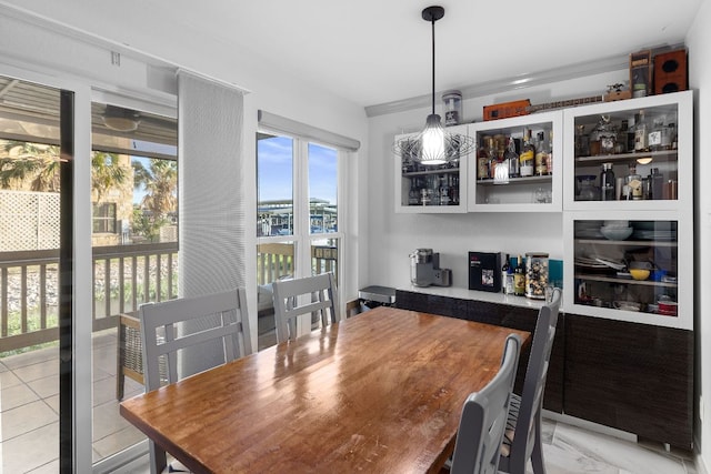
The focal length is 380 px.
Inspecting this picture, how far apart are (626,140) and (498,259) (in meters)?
1.14

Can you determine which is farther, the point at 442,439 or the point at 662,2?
the point at 662,2

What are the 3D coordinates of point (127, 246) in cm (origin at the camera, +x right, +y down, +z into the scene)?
(-126, 6, 209)

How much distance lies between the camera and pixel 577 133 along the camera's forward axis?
252cm

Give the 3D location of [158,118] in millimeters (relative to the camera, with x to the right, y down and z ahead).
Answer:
(-1144, -689, 2193)

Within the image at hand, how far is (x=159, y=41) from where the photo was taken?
2035mm

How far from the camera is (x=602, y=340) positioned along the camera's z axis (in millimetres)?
2377

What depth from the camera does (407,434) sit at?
102cm

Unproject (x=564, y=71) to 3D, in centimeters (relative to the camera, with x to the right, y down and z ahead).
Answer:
(152, -120, 274)

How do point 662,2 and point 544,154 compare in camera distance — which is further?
point 544,154

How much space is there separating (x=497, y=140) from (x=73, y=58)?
2.65 metres

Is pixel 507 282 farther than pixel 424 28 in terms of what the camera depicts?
Yes

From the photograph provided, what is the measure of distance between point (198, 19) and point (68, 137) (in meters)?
0.94

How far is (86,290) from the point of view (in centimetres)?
183

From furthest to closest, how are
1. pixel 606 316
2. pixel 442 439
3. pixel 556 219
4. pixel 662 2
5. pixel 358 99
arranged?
pixel 358 99 > pixel 556 219 > pixel 606 316 > pixel 662 2 > pixel 442 439

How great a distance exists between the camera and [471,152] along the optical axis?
289 cm

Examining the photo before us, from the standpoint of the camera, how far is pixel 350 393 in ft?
4.17

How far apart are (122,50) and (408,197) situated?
228 centimetres

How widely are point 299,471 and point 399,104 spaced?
3.22m

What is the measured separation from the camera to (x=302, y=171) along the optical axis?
10.4 feet

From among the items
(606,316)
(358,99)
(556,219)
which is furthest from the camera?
(358,99)

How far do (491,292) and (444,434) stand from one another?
2108 millimetres

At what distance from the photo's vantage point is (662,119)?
2266mm
